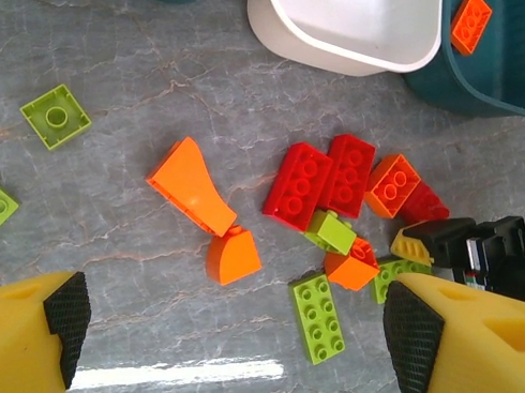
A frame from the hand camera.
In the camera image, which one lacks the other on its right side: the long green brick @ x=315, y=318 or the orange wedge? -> The long green brick
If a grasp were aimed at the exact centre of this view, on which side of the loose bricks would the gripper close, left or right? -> Left
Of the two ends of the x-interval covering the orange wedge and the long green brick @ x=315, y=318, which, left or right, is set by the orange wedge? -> Left
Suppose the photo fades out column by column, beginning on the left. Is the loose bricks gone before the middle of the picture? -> No
